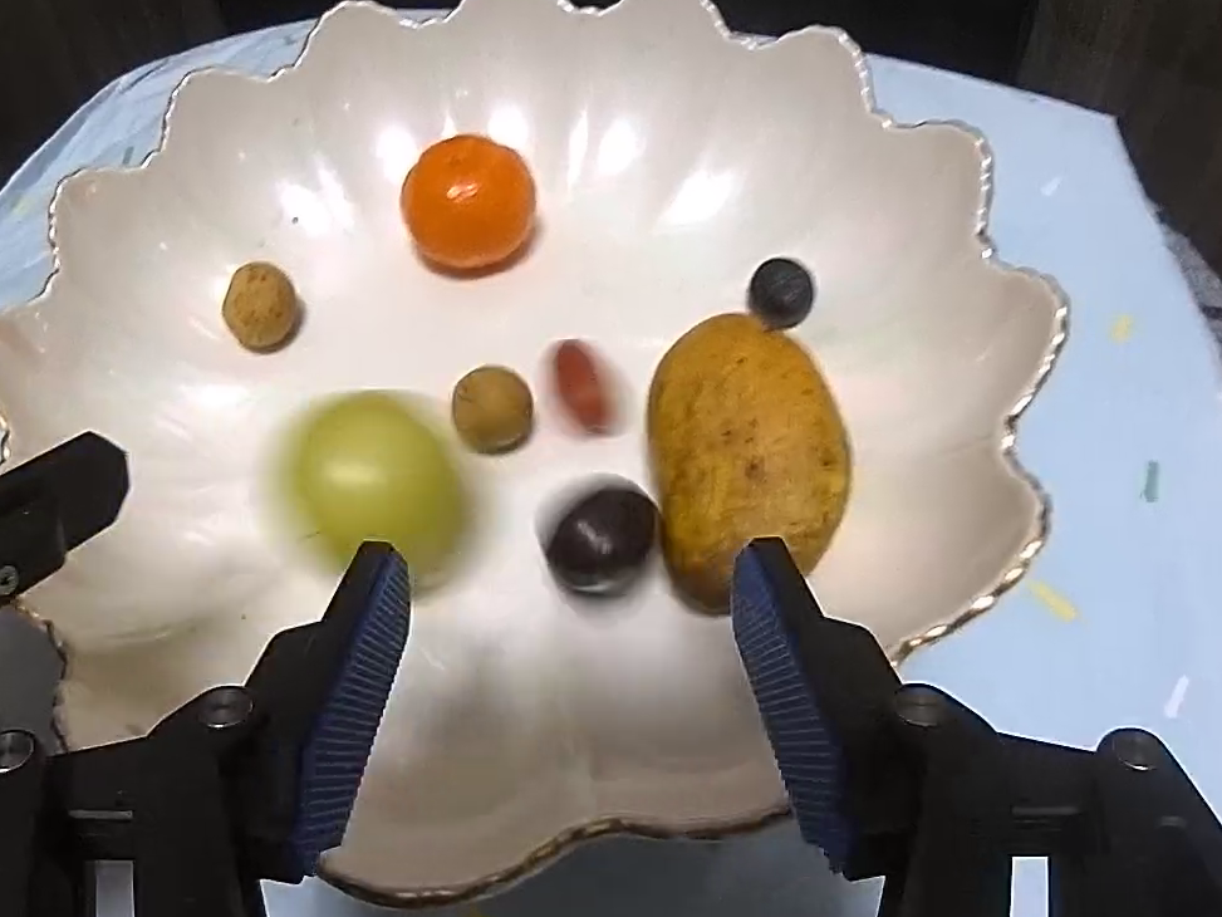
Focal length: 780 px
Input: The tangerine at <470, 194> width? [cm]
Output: Just about 4.3 centimeters.
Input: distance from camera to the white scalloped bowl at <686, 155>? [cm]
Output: The white scalloped bowl at <686, 155> sits about 26.0 centimeters away.
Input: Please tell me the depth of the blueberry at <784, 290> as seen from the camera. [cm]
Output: About 22.6 centimeters from the camera.
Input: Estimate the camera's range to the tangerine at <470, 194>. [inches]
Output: About 9.3 inches from the camera.
